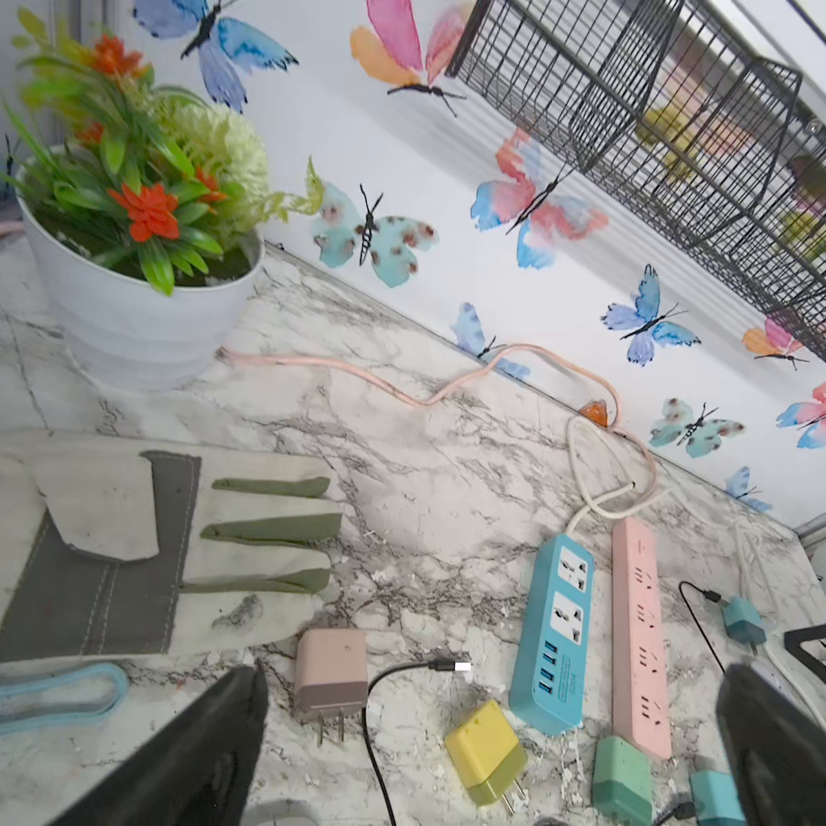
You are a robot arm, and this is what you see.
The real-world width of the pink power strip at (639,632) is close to 5 centimeters.
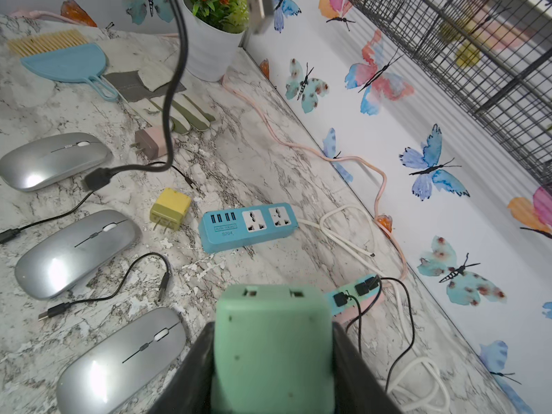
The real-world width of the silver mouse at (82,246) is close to 5 centimeters.
